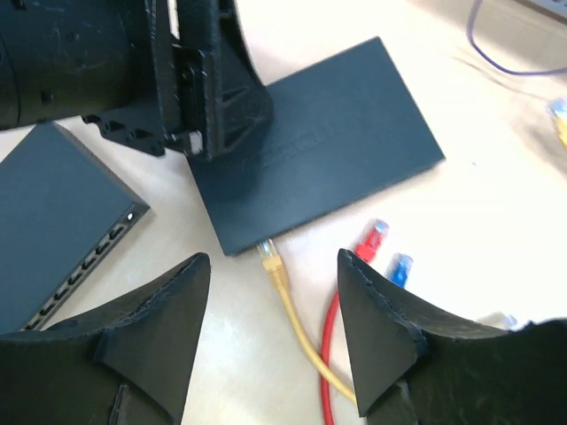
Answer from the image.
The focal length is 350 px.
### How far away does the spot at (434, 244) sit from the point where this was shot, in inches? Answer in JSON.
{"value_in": 9.5}

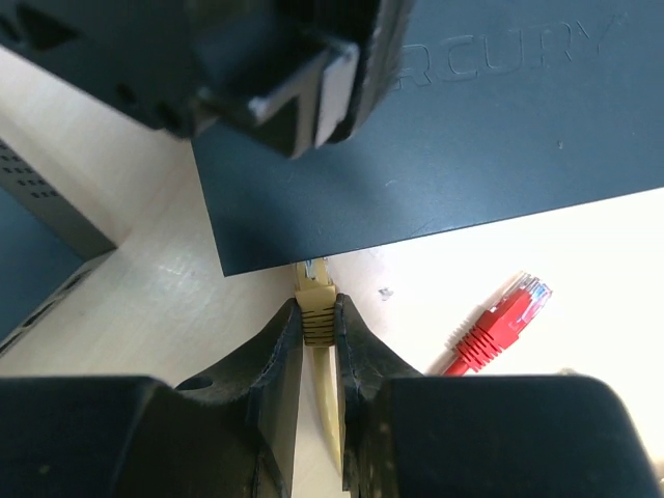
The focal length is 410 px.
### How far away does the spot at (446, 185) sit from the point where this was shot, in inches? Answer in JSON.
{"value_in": 4.7}

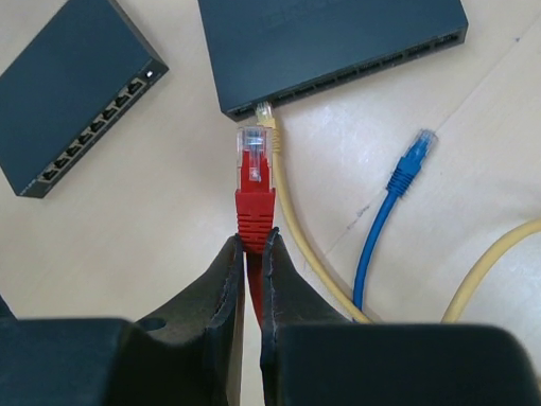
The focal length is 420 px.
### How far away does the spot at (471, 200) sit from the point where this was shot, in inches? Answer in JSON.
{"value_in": 9.5}

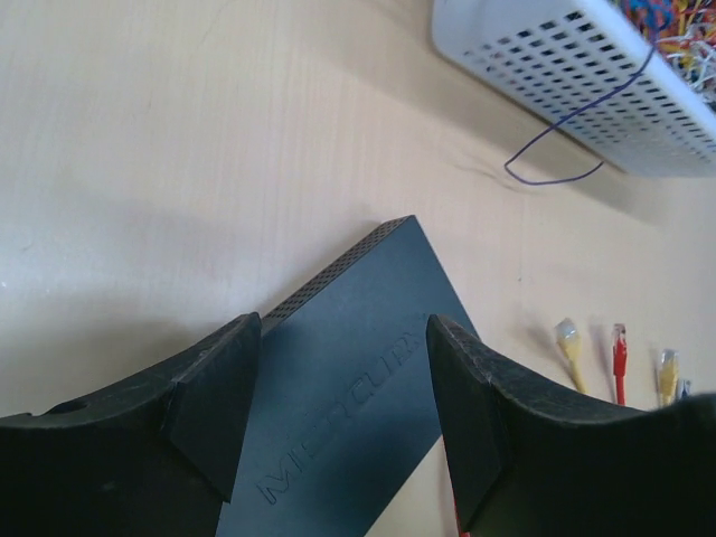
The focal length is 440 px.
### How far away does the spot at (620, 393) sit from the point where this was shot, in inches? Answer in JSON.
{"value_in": 14.3}

